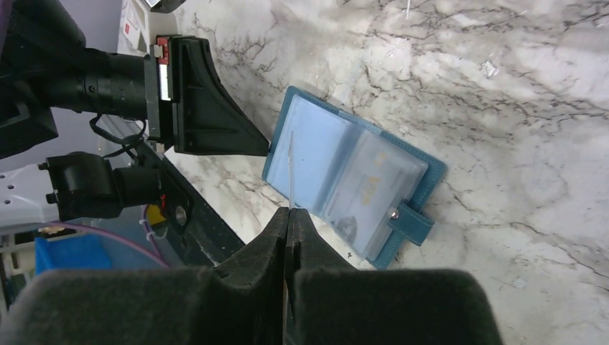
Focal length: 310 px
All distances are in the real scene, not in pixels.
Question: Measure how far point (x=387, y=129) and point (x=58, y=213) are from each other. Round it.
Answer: 41 centimeters.

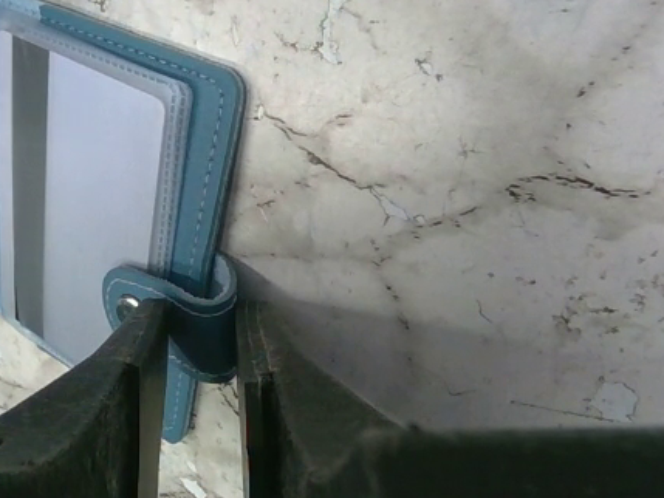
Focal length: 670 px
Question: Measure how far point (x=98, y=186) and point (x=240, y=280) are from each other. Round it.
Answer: 4 centimeters.

